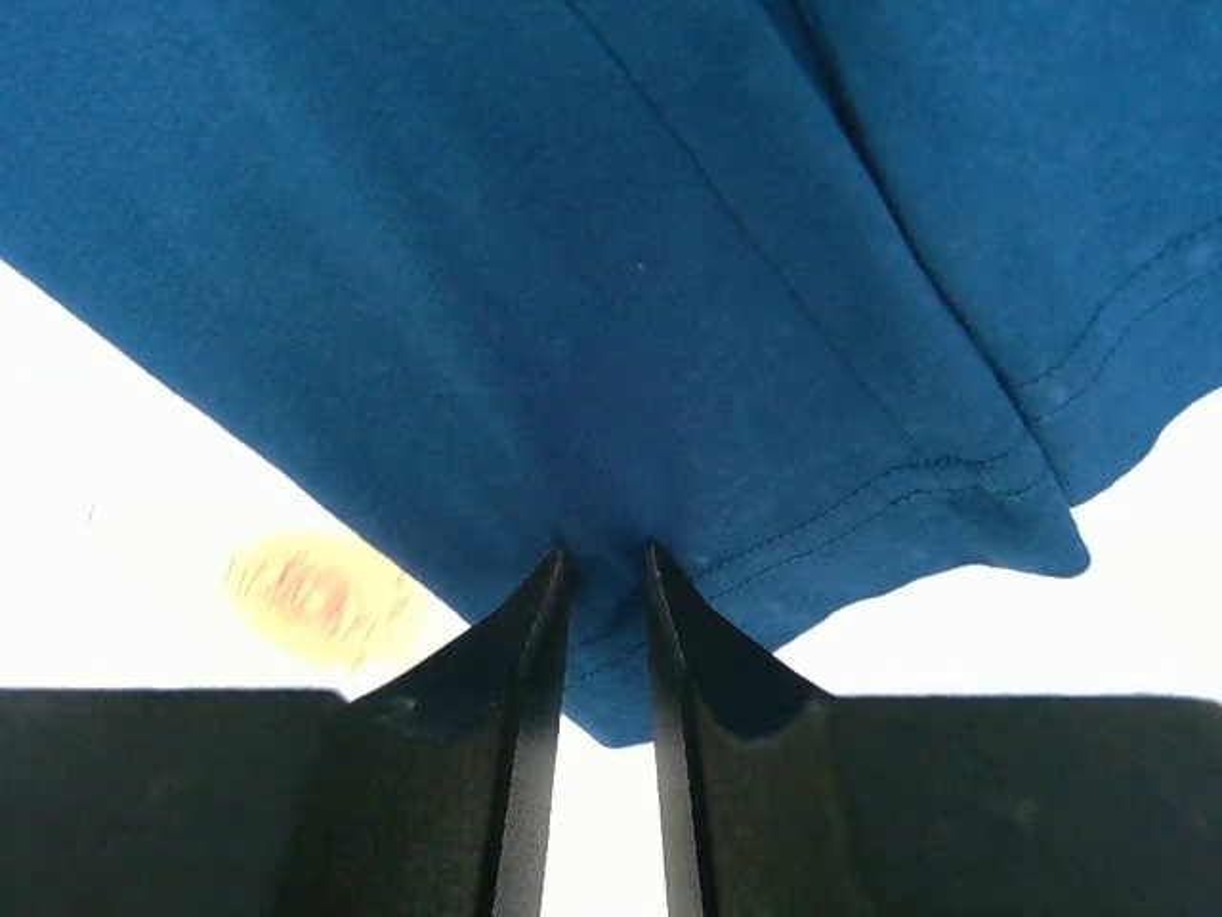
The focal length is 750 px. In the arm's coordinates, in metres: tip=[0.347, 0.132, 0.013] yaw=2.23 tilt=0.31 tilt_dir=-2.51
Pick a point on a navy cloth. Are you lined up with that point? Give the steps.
Navy cloth: at (808, 295)
Where the gripper would land: (604, 549)
Error right in the image ≈ 0.033 m
Error up in the image ≈ 0.054 m
Image right, in the arm's axes = (cos(yaw), sin(yaw)) = (cos(2.23), sin(2.23)) = (-0.612, 0.790)
Image up, in the arm's axes = (-sin(yaw), cos(yaw)) = (-0.790, -0.612)
Move = error right × image right + error up × image up = 0.033 × (-0.612, 0.790) + 0.054 × (-0.790, -0.612) = (-0.063, -0.007) m
Goal = tip + move = (0.347, 0.132) + (-0.063, -0.007) = (0.284, 0.125) m
Length of the move = √((-0.063)² + (-0.007)²) = 0.063 m
Lined up (within 0.02 m)? 0.063 ≥ 0.02, so no
